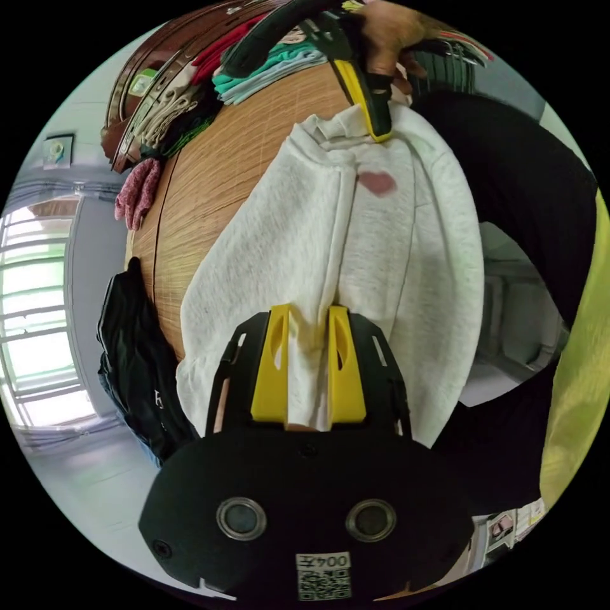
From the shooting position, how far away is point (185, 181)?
1.648ft

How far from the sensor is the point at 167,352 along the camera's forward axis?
1.942 feet

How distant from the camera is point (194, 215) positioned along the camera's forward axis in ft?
1.512

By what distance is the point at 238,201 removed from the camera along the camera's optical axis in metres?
0.364

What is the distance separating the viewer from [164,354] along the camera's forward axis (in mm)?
583

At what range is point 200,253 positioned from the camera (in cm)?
44.5

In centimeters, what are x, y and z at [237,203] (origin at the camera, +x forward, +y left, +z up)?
(36.5, 17.0, 26.0)

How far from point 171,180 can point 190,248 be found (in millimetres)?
525

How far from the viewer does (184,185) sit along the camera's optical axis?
503 mm

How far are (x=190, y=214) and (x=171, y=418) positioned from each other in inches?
32.21

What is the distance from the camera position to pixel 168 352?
1.965ft

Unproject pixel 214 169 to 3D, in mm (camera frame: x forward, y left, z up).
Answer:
(411, 295, 449)

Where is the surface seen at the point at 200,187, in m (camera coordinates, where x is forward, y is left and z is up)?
(0.448, 0.360, 0.417)

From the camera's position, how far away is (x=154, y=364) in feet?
1.872
